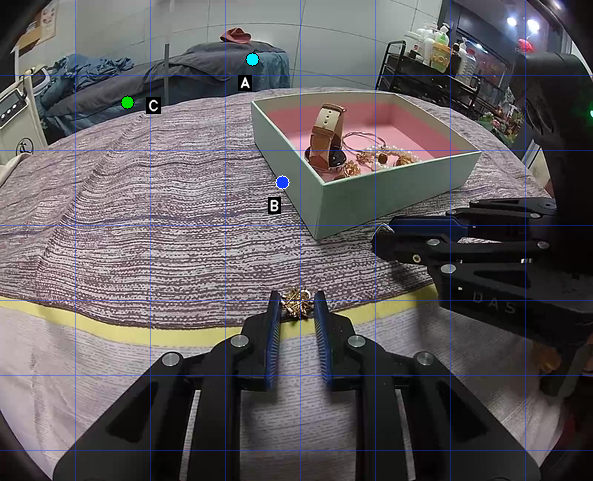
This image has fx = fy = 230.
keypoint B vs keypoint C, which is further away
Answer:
keypoint C
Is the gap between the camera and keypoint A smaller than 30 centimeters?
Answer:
no
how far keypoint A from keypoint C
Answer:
approximately 55.2 centimeters
